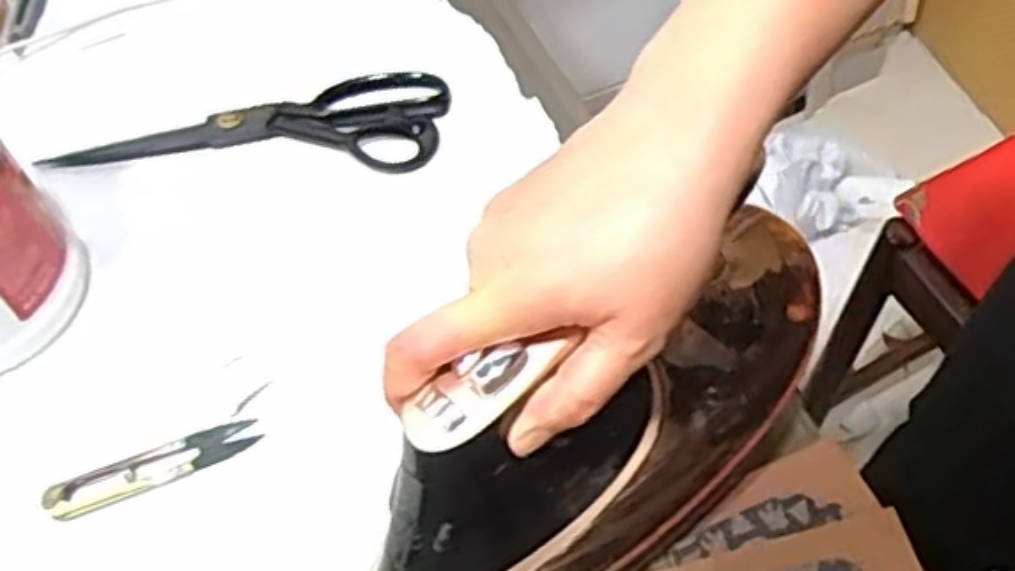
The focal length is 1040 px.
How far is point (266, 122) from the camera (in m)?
0.682
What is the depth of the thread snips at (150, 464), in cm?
53.6
